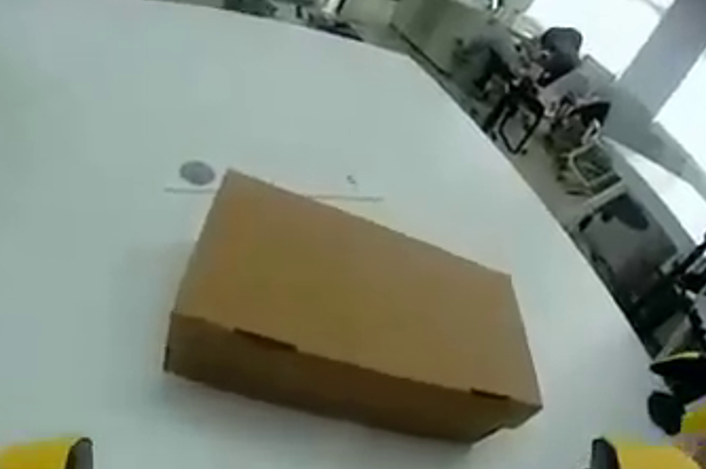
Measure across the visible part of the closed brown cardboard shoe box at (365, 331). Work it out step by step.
Real size: about 16.9 cm
Opposite edges: (333, 417), (402, 233)
Size in the image = sqrt((402 - 333)^2 + (417 - 233)^2) = 197 px
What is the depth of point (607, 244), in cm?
230.8
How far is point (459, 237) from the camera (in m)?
0.61
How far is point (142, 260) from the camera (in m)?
0.37
